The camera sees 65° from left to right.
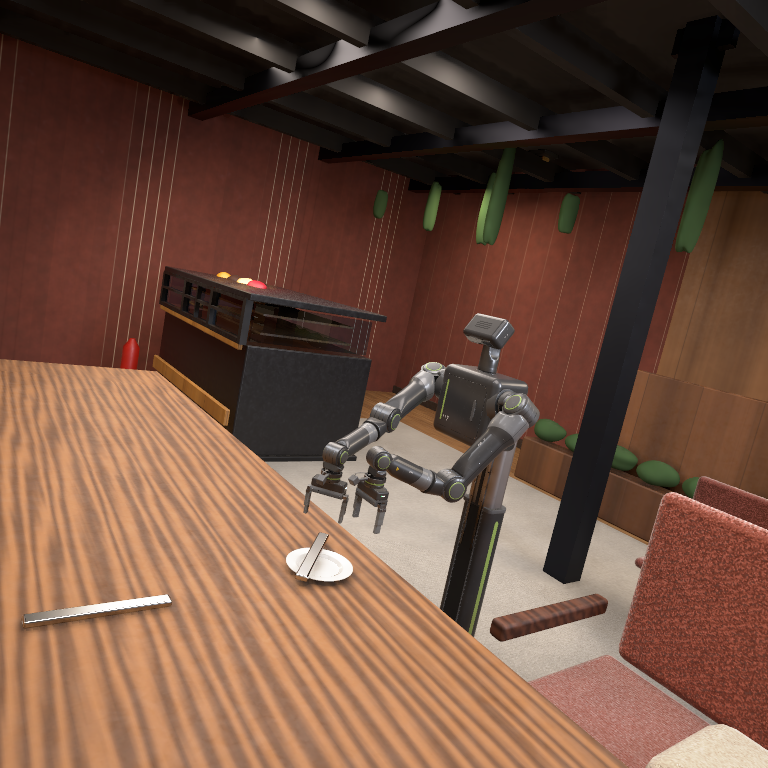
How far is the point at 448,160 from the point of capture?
24.372ft

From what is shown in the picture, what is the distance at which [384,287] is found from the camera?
9413 mm

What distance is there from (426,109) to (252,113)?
235.9 centimetres

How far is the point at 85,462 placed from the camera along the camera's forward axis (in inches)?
95.42

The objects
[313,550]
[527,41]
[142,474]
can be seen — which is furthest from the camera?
[527,41]

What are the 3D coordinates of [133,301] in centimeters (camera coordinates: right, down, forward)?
(-306.2, -100.8, 734.4)

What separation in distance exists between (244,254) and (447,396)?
634.9 cm

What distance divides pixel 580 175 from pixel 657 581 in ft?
18.490

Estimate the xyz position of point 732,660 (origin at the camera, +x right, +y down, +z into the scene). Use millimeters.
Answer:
(1105, 877, 1905)

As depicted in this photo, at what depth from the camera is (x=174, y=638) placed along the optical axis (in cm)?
145.8

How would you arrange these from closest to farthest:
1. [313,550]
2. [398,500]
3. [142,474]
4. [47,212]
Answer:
[313,550]
[142,474]
[398,500]
[47,212]

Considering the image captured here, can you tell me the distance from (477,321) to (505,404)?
0.355 m

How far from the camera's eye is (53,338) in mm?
6945

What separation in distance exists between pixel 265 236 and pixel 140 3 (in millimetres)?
3931

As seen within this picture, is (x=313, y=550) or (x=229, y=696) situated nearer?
(x=229, y=696)

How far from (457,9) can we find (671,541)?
9.879 ft

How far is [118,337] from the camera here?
24.105 ft

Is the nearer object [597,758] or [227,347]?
[597,758]

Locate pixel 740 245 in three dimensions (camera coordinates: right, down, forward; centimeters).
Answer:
(345.4, -134.2, 582.1)

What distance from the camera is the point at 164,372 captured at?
630.7cm

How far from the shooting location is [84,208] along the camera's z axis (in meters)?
6.801

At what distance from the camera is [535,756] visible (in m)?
1.314

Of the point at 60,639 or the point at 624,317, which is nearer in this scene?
the point at 60,639
